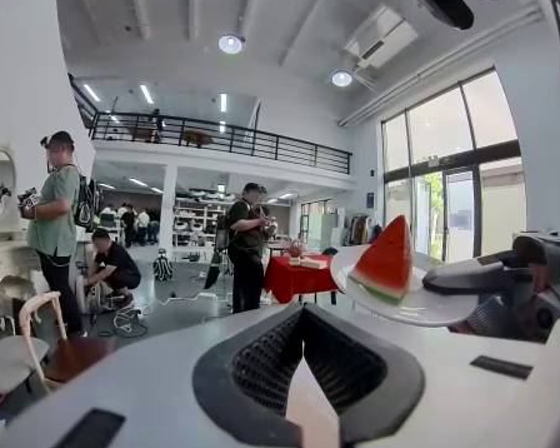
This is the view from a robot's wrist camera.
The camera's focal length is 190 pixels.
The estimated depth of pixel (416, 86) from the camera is 10.8 feet.
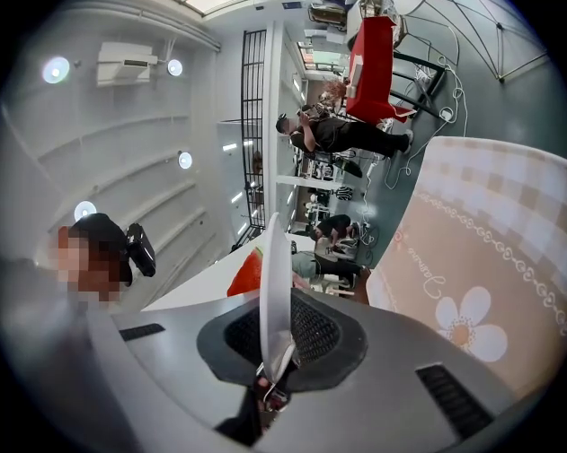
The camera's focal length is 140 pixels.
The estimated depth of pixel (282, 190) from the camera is 21.0 feet.
